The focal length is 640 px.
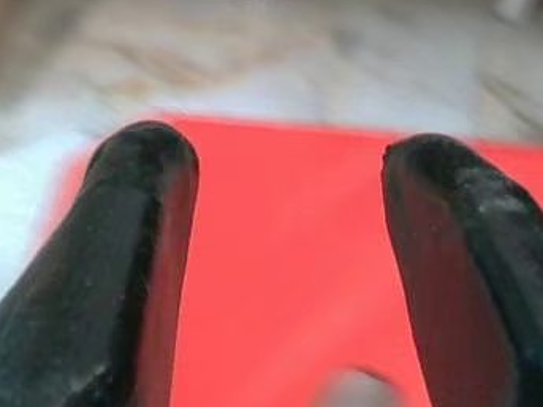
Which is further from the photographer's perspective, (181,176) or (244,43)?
(244,43)

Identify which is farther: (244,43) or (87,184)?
(244,43)

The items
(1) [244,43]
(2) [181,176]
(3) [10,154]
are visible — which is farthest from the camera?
(1) [244,43]

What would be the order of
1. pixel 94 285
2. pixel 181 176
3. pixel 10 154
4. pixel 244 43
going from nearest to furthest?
pixel 94 285, pixel 181 176, pixel 10 154, pixel 244 43

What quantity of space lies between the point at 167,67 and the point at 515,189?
87.8cm

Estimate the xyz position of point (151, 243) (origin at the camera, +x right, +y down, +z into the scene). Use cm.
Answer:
(-1.3, 0.4, 6.6)

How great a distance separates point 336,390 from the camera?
23.8 cm

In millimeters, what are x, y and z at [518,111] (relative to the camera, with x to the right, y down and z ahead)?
(344, -130, 885)

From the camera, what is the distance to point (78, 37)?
3.072ft

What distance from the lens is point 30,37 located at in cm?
93.3

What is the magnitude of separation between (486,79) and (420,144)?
0.89 m

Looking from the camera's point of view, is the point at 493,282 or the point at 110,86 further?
the point at 110,86

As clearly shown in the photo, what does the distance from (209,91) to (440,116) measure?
1.067ft

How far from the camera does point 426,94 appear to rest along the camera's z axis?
2.943ft

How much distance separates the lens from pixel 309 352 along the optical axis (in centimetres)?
24.5

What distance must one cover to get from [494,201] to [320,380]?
0.18 metres

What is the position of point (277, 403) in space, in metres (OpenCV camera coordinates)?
(0.002, 0.071, 0.235)

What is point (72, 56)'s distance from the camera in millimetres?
915

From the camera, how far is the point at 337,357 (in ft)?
0.80

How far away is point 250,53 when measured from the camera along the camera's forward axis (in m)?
0.93

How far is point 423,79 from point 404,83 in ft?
0.10

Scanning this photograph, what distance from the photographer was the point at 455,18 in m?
0.98
